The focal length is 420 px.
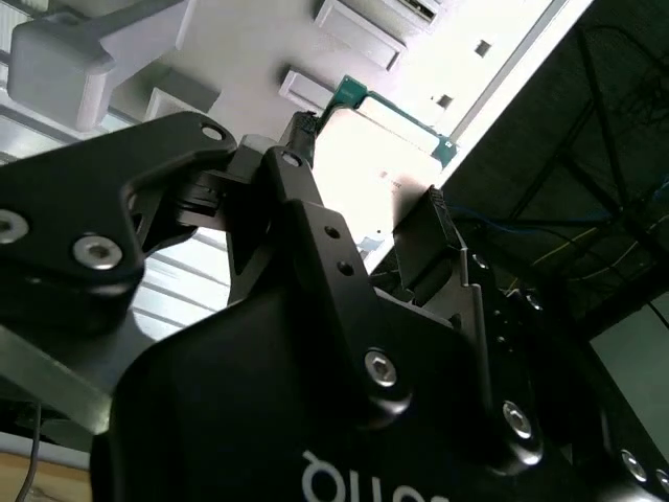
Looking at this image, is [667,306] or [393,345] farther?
[667,306]

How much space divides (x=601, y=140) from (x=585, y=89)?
16.7 cm

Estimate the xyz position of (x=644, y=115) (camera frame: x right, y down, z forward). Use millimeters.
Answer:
(840, -361, 1102)

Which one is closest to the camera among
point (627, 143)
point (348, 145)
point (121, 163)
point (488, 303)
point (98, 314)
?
point (98, 314)

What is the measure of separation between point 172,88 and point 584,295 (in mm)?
1626

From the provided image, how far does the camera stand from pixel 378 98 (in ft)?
0.429

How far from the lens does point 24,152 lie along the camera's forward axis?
1.012 ft

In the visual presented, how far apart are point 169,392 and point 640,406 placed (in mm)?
1335

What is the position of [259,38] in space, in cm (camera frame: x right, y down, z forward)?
(-4.5, -13.1, 25.6)

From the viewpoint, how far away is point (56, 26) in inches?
5.55

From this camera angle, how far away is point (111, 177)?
0.077m

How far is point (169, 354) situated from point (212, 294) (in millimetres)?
354

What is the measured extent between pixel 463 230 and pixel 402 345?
129.3 centimetres

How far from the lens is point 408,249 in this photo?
0.149 meters

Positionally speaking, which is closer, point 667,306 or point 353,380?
point 353,380

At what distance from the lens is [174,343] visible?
0.209 ft

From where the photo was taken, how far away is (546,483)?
77mm

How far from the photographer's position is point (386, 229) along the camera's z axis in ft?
0.519

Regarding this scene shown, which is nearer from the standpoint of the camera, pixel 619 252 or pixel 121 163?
pixel 121 163

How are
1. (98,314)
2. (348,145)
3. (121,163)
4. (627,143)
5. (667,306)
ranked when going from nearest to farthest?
(98,314) → (121,163) → (348,145) → (667,306) → (627,143)

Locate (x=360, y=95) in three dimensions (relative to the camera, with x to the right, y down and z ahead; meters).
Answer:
(0.009, -0.048, 0.131)

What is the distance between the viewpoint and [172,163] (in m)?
0.091

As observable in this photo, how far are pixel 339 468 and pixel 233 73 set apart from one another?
0.863 feet
